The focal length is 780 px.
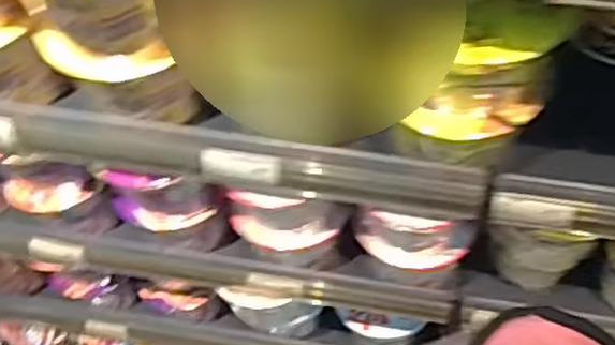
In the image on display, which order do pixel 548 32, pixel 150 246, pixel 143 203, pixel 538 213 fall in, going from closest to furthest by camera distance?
pixel 548 32, pixel 538 213, pixel 143 203, pixel 150 246

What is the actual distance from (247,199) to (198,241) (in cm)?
20.5

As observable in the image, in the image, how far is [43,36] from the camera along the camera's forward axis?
0.63m

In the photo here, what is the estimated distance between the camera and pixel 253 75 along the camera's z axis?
579 millimetres

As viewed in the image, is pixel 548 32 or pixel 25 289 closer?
pixel 548 32

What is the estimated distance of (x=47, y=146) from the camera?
29.84 inches

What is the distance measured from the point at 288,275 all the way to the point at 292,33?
1.329 feet

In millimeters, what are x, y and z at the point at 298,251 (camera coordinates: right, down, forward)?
(-8, 89, 878)

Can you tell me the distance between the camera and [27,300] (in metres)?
1.26

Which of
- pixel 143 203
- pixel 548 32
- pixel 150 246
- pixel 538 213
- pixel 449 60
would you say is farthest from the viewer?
pixel 150 246

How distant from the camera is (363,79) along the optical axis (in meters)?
0.59

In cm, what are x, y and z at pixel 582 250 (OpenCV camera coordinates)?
(27.1, 7.7, 74.4)

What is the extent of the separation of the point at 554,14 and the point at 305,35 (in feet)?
0.58

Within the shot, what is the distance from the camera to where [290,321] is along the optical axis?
1.09 m

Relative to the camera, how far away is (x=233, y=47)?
0.56 m

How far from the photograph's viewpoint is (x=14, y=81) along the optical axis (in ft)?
2.33

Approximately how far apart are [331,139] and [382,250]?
0.23 m

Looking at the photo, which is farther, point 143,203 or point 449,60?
point 143,203

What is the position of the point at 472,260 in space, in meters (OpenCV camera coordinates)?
(0.196, 0.105, 0.905)

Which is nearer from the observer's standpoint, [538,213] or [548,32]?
[548,32]

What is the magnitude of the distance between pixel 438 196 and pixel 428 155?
42 millimetres

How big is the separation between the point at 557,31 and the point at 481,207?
0.624ft

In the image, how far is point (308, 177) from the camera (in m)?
0.70
